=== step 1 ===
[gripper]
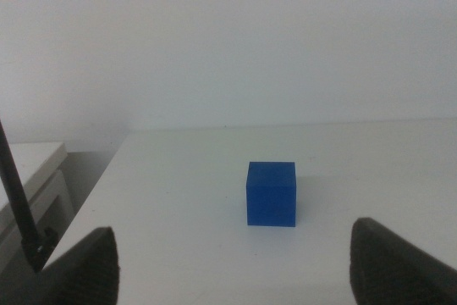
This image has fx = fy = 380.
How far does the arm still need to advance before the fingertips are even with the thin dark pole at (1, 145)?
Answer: 29.1 centimetres.
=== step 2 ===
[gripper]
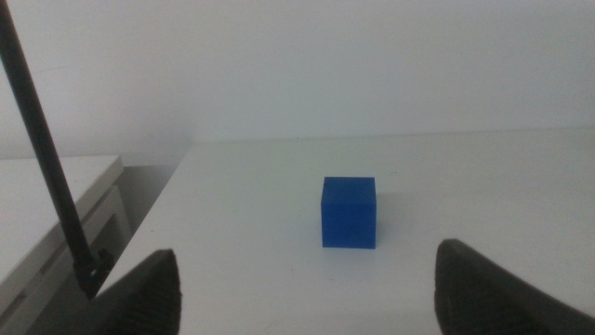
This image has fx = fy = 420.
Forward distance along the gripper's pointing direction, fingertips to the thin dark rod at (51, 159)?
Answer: 29.1 centimetres.
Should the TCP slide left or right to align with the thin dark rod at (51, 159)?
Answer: Left.
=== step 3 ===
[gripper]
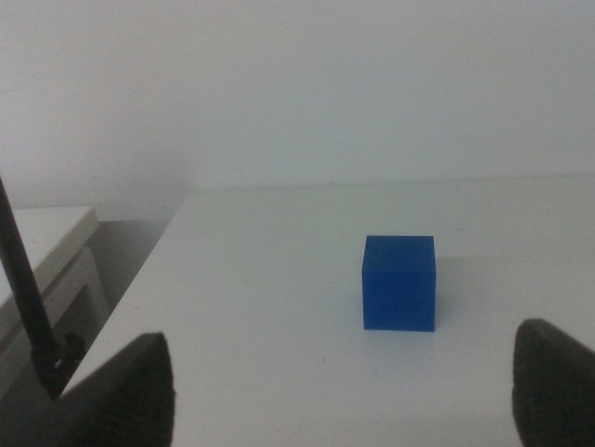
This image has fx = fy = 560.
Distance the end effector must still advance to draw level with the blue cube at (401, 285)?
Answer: 24.8 centimetres.
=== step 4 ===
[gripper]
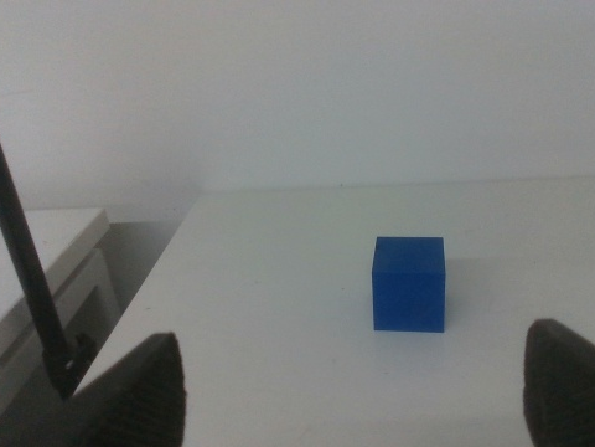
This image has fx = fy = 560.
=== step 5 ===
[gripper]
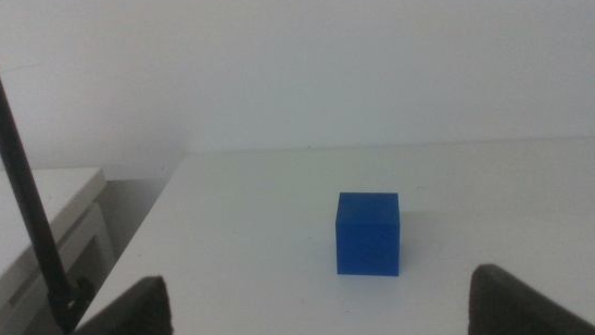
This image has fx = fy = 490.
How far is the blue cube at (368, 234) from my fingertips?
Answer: 27.4 centimetres.
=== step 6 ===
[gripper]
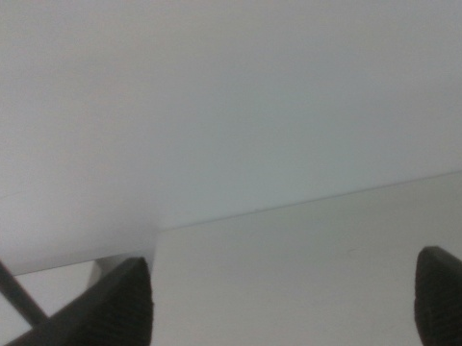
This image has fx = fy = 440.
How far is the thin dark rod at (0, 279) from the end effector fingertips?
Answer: 40.3 centimetres.
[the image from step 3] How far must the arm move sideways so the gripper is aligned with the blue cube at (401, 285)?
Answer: 4.6 centimetres right.
